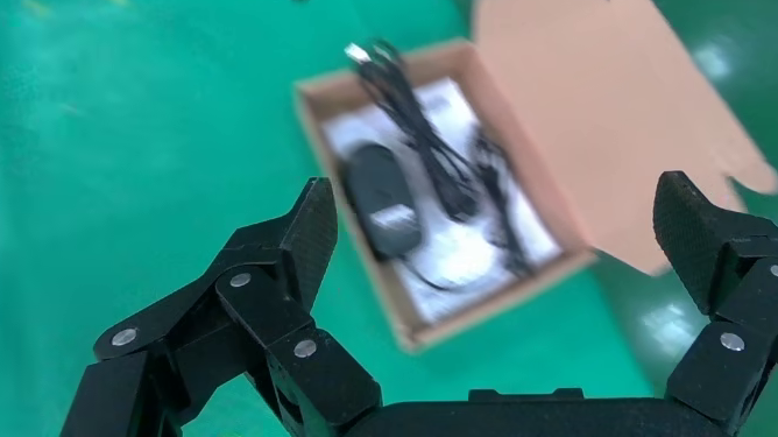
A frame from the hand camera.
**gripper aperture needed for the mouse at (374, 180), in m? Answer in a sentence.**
To fit around the mouse at (374, 180), the fingers should spread 0.052m.

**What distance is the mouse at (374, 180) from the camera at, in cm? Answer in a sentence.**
From where the picture was taken, the mouse at (374, 180) is about 45.6cm away.

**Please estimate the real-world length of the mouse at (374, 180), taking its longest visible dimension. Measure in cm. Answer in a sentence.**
The longest visible dimension of the mouse at (374, 180) is 10.8cm.

